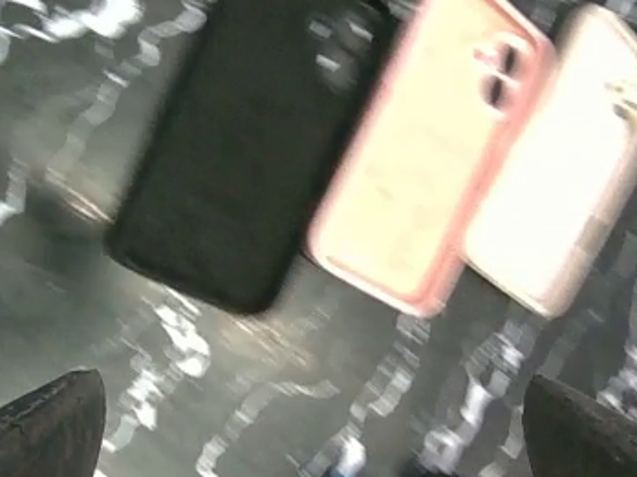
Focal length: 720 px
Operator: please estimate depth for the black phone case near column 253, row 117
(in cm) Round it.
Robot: Approximately 31 cm.
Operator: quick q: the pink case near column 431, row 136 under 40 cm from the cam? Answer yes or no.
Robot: yes
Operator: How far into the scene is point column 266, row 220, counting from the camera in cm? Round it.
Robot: 31 cm or so.
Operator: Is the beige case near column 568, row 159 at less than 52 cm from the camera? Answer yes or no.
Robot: yes
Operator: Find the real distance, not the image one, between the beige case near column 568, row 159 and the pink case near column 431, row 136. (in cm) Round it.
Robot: I get 9 cm.
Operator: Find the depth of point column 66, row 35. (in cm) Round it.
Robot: Around 27 cm.
